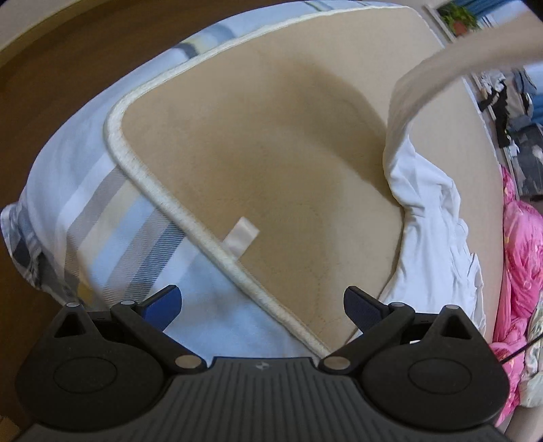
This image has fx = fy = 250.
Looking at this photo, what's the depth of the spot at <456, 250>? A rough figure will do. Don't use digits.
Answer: thirty-nine centimetres
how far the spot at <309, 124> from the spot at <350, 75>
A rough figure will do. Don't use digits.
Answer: fifteen centimetres
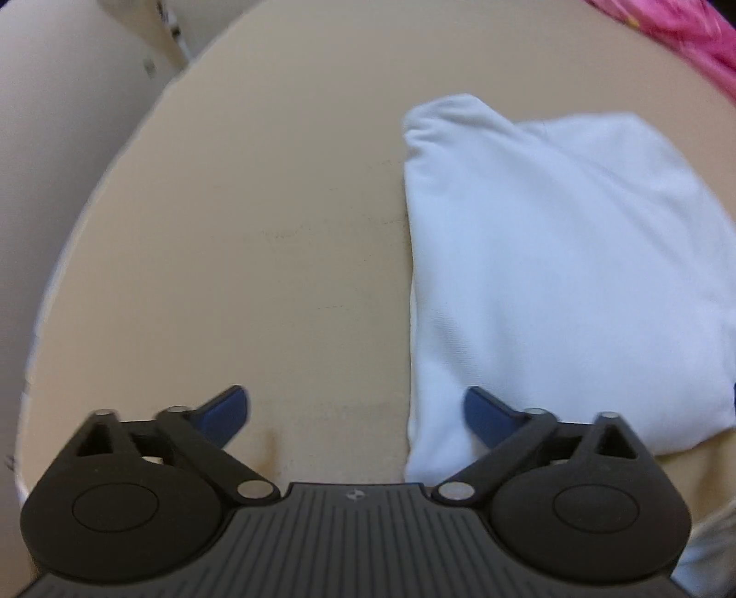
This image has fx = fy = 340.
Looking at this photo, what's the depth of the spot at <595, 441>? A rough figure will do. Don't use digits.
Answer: six centimetres
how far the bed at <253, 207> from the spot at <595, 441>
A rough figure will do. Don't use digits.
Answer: twenty-seven centimetres
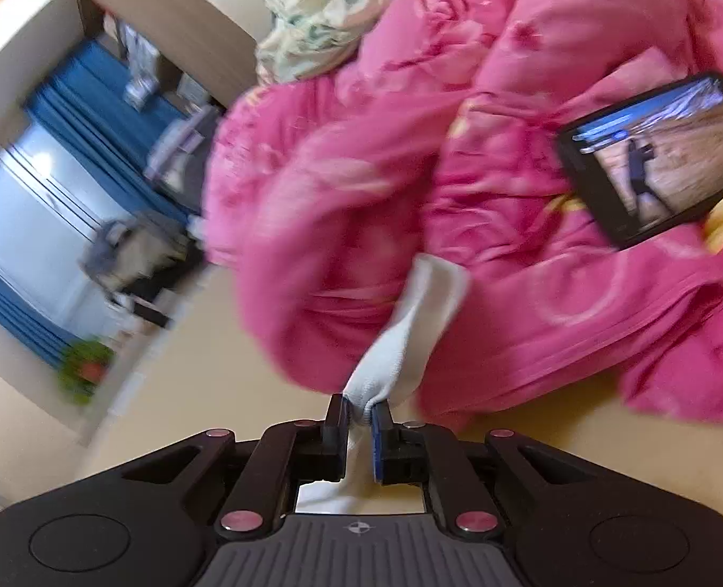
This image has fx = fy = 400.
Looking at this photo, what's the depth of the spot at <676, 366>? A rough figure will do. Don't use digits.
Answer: fourteen centimetres
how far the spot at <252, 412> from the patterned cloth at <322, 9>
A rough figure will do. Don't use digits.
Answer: sixty-six centimetres
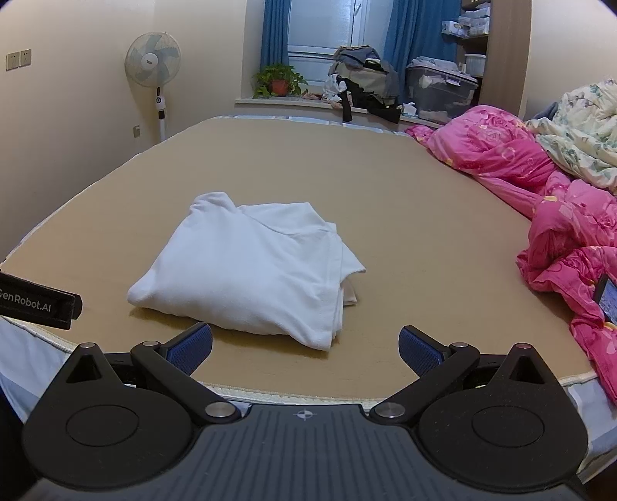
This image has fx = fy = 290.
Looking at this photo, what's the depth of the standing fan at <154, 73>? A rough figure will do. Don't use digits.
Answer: one hundred fifty-two centimetres
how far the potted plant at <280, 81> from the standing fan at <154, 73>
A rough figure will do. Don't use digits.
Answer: one hundred three centimetres
